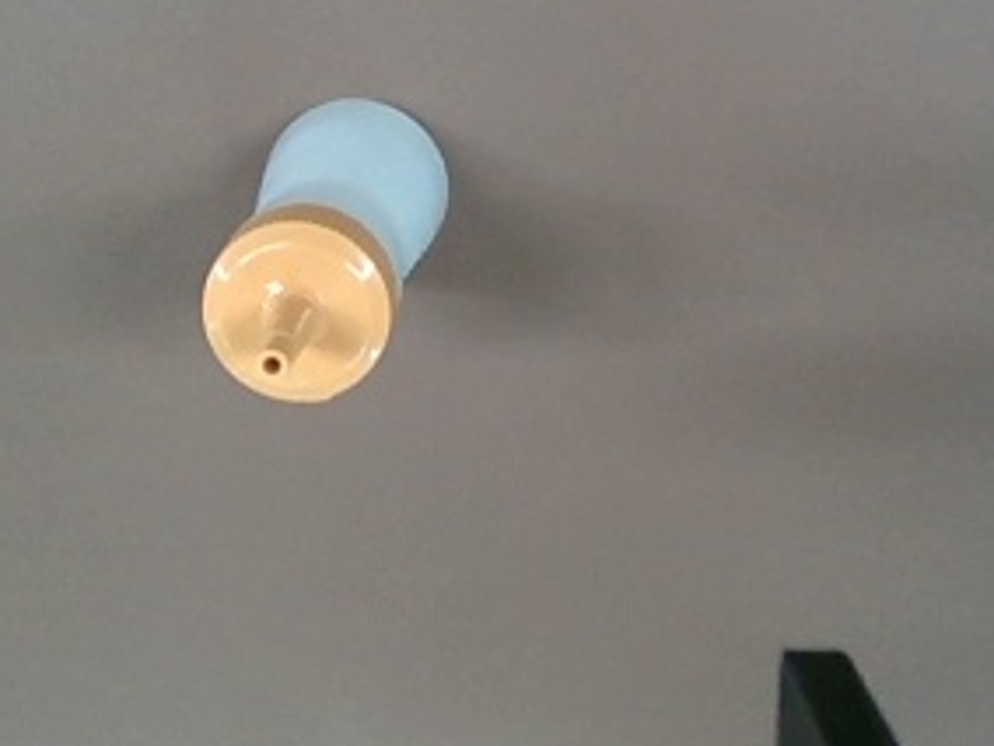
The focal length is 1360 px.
- the orange cap width: 5.2 cm
- the orange cap depth value: 37.1 cm
